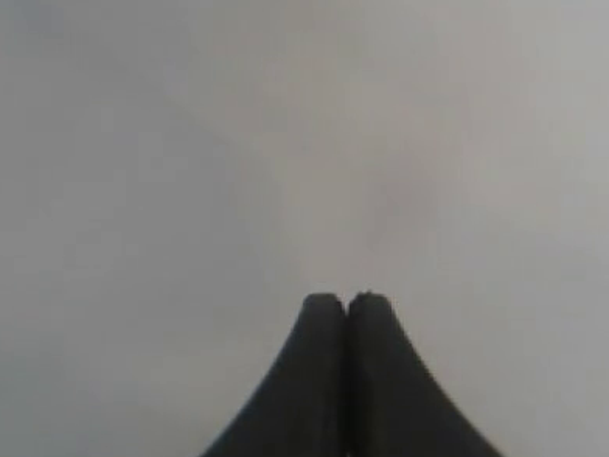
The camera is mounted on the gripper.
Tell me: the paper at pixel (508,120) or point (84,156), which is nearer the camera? point (84,156)
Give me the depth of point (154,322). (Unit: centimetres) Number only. 13.2
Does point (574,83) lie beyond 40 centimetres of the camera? nope
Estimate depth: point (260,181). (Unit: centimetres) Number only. 13.9
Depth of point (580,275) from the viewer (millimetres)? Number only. 165
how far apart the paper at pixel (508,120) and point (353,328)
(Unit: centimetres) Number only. 7.7
